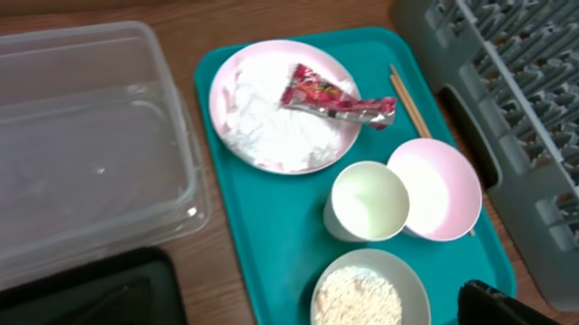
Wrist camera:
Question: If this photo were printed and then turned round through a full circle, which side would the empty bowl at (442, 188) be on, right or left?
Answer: right

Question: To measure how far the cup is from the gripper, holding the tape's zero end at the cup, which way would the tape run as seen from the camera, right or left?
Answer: left

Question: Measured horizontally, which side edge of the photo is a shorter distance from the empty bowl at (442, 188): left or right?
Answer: right

